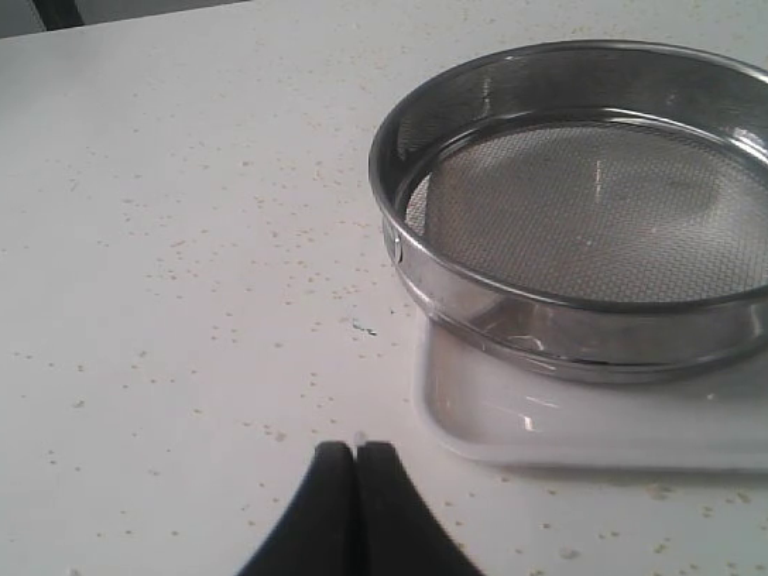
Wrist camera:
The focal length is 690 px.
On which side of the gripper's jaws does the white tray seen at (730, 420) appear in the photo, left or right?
Right
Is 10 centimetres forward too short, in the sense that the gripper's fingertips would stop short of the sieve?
Yep
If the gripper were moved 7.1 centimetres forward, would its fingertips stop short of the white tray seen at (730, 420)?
Yep
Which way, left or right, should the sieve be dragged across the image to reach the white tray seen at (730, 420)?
Right
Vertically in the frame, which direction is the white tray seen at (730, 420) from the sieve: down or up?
Down
